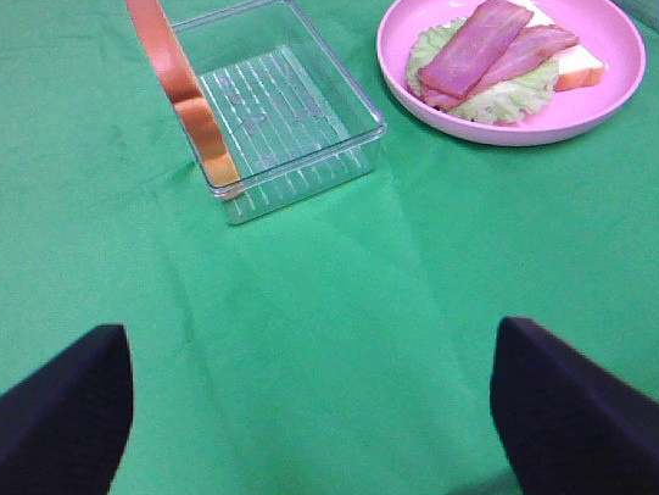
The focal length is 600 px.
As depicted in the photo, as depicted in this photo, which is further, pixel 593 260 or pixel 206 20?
pixel 206 20

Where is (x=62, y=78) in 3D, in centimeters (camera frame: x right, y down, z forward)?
(-24.3, -15.3, 53.4)

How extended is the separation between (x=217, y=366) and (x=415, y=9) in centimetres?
36.3

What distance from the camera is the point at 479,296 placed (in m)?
0.396

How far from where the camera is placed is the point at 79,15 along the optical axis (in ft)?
1.928

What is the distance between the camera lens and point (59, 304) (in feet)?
1.331

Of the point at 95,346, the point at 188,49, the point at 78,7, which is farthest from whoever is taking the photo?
the point at 78,7

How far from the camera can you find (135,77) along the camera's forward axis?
1.740 ft

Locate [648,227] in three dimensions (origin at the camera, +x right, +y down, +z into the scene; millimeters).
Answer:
(218, -14, 422)

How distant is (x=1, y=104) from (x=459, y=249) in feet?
1.353

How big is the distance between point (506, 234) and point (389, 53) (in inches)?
7.59

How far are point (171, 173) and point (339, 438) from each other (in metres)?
0.239

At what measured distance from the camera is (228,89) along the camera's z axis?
517 millimetres

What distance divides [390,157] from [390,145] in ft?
0.041

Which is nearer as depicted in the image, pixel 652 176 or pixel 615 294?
pixel 615 294

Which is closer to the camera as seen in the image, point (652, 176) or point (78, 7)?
point (652, 176)

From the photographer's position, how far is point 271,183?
1.407ft

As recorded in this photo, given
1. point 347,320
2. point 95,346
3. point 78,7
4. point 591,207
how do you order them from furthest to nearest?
point 78,7 > point 591,207 > point 347,320 > point 95,346

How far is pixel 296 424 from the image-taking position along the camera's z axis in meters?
0.356

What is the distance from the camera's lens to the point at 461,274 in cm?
40.6

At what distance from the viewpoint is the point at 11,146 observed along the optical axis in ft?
1.605

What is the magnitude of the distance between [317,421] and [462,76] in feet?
0.901

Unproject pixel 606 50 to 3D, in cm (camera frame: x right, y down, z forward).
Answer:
(23.1, -16.5, 50.4)
